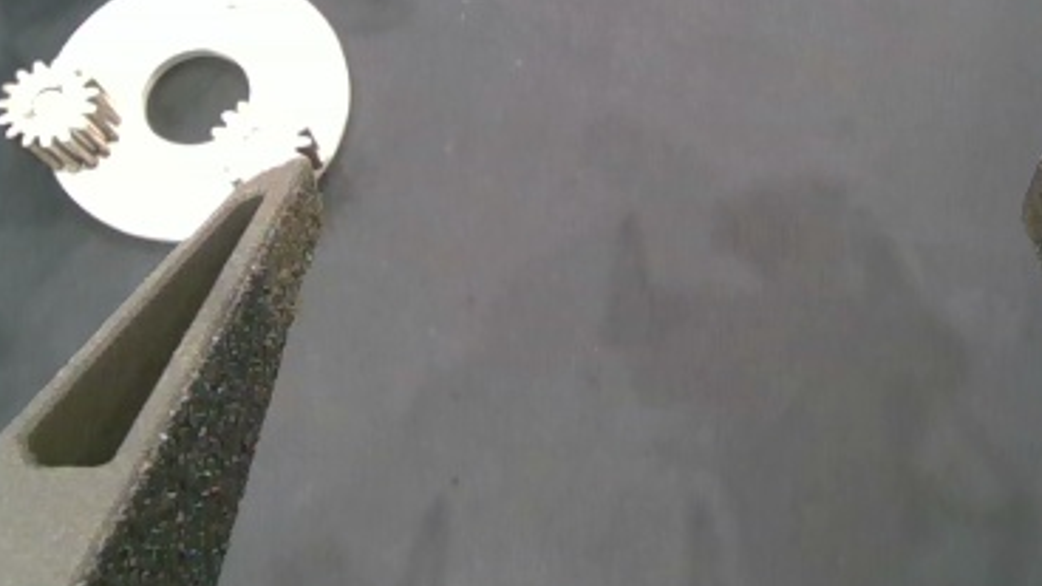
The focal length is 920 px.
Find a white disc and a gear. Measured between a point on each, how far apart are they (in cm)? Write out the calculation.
White disc: at (213, 12), depth: about 43.3 cm
Gear: at (55, 108), depth: about 40.0 cm
Difference in the image plane: about 7.5 cm
Depth difference = 43.3 - 40.0 = 3.3 cm
Distance = sqrt(difference in the image plane^2 + depth difference^2) = sqrt(7.5^2 + 3.3^2) = 8.2 cm
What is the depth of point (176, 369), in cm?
8.6
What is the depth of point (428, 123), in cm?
43.0
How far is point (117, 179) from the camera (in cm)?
40.5
